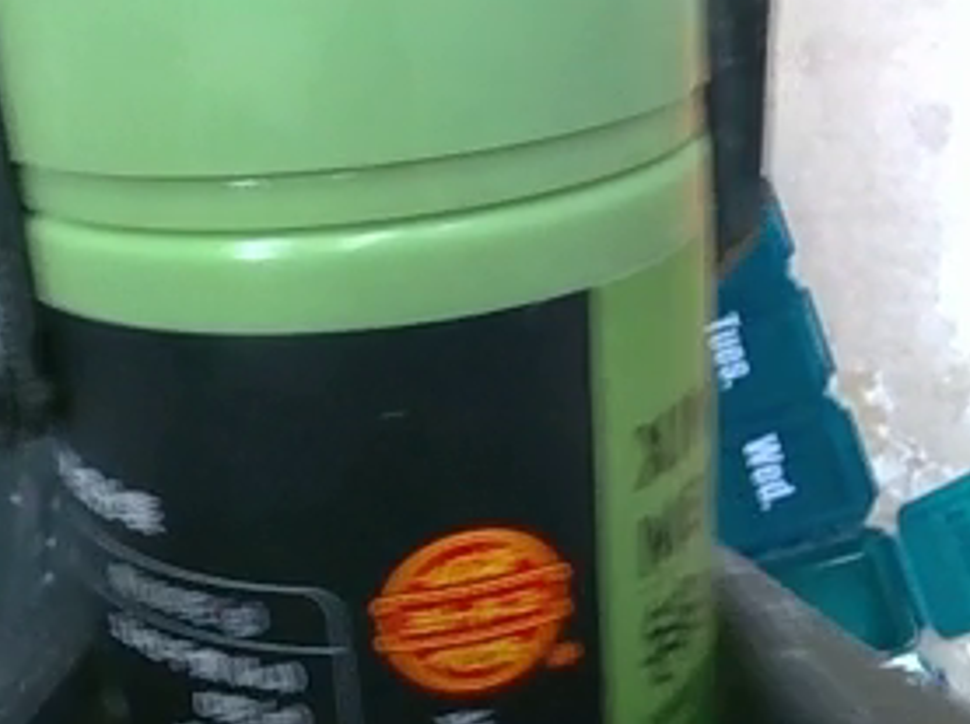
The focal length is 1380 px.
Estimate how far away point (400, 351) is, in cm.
8.2
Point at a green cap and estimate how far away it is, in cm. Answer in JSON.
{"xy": [344, 26], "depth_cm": 7.5}
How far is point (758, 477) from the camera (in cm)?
29.6
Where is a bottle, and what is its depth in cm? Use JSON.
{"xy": [358, 148], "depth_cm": 7.7}
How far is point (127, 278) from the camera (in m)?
0.08
